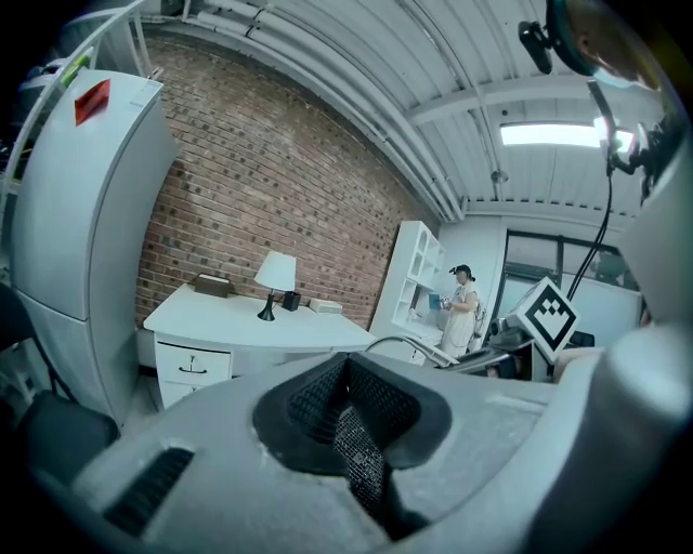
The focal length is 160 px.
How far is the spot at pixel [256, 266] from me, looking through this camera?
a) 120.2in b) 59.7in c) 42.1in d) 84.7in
c)
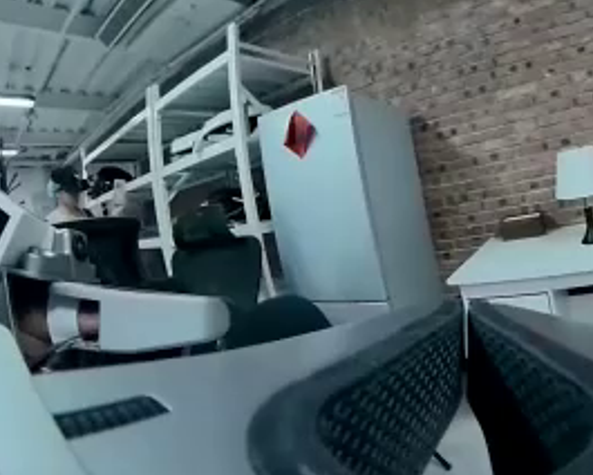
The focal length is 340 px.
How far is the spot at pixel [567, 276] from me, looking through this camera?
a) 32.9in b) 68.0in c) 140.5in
a)
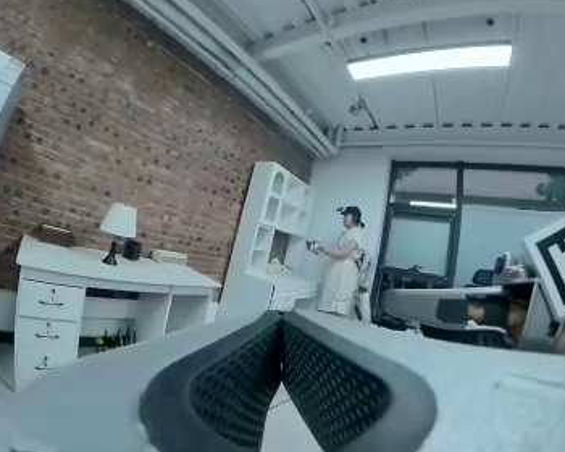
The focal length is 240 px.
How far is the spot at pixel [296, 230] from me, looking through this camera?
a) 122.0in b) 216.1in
a)
